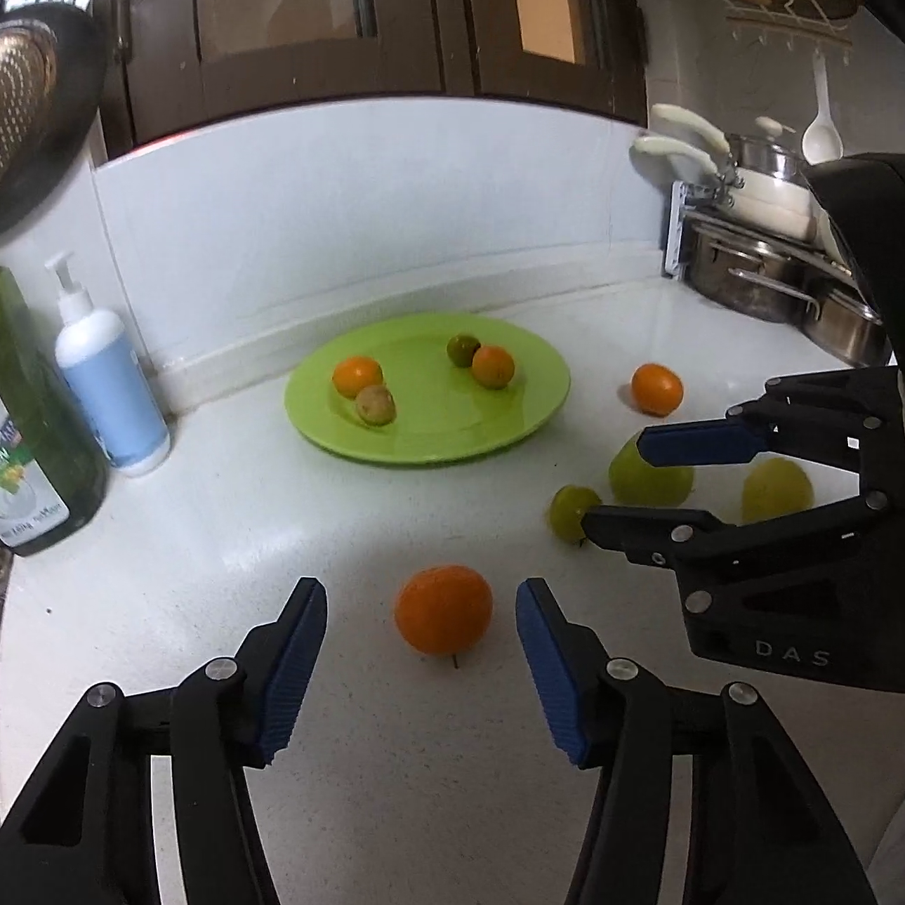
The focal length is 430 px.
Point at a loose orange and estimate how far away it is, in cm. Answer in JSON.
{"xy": [444, 609], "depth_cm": 16.1}
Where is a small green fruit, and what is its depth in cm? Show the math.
Pixel: (570, 510)
Opposite edges: (559, 538), (583, 486)
Size in pixels = sqrt((583 - 559)^2 + (538 - 486)^2) = 57 px
Physical size: about 3.0 cm
Distance from the camera = focal length * physical size / size in pixels = 430 * 3.0 / 57 = 22.6 cm
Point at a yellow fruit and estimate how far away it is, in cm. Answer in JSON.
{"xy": [777, 489], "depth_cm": 17.7}
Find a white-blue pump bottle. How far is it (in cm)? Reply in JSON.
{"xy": [107, 373], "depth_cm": 24.0}
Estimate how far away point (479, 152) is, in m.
0.356
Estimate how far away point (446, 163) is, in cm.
35.2
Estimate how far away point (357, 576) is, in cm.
21.7
